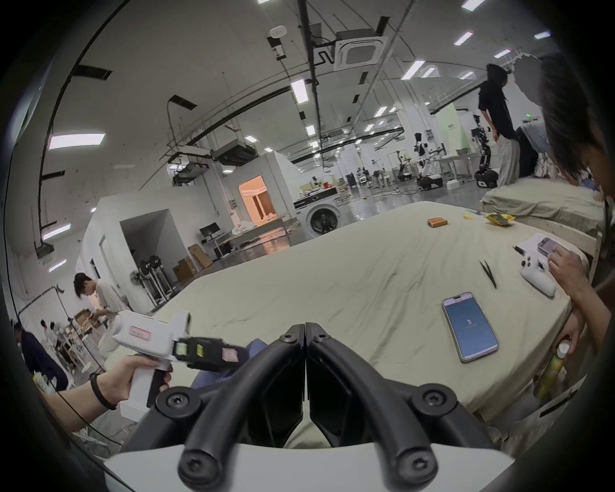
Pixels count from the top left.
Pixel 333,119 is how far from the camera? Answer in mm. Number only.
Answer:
7967
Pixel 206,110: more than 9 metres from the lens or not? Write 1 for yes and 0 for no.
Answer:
0
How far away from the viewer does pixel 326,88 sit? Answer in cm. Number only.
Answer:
602.0
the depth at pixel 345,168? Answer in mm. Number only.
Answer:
7960
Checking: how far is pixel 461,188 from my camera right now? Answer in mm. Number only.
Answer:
3023
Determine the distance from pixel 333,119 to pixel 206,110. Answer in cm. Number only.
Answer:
622.3
